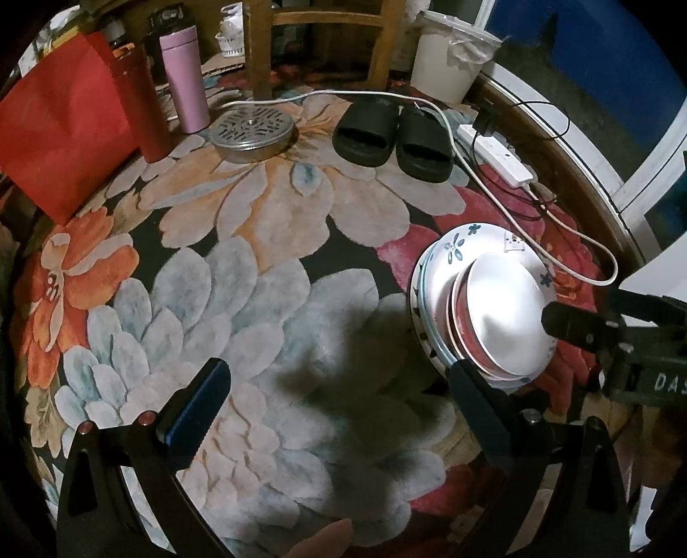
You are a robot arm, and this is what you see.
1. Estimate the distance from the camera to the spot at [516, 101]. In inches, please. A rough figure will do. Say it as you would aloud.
Eighteen inches.
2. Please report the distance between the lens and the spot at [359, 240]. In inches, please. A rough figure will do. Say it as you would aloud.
Twelve inches.
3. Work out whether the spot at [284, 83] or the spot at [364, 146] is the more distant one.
The spot at [284, 83].
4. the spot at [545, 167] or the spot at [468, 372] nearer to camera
The spot at [468, 372].
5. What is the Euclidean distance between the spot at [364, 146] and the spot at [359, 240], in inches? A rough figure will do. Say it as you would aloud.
Eight inches.
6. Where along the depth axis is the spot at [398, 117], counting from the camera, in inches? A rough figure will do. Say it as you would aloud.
Fifteen inches.
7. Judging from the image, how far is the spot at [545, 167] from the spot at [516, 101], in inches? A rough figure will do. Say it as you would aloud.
Eight inches.
